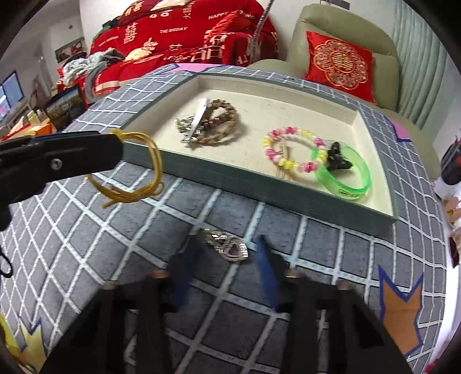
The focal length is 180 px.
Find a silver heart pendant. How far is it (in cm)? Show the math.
Pixel: (231, 247)
Edges: (205, 240), (248, 253)
Apparent size = sqrt((248 - 205)^2 + (253 - 240)^2) = 45 px
Actual size: about 3.3 cm
Distance = focal length * actual size / apparent size = 180 * 3.3 / 45 = 13.2 cm
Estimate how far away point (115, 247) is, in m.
0.12
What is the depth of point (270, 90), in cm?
24.4
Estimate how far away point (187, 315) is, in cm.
9.7
